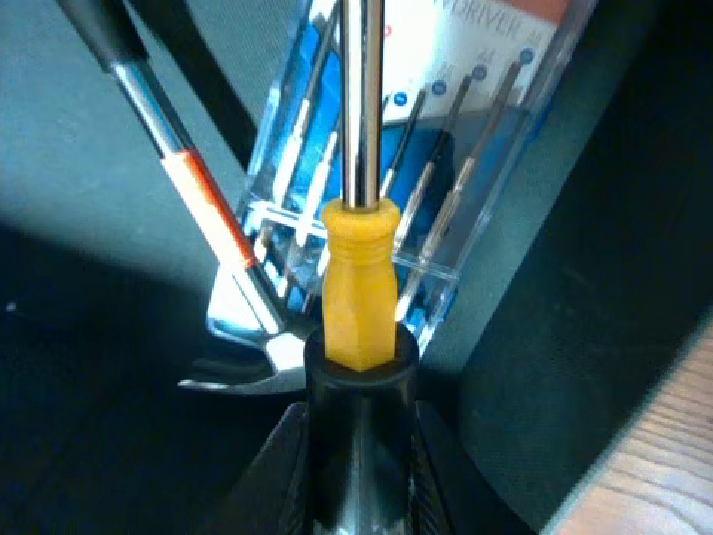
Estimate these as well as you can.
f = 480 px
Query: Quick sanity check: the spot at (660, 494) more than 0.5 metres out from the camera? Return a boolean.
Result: False
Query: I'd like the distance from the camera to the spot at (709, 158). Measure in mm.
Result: 96 millimetres
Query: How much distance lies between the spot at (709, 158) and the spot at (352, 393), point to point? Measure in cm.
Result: 8.6 centimetres
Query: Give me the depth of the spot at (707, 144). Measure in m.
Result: 0.098 metres
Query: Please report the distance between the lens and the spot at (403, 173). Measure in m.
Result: 0.150 metres
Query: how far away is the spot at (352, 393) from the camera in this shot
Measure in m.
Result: 0.073 metres
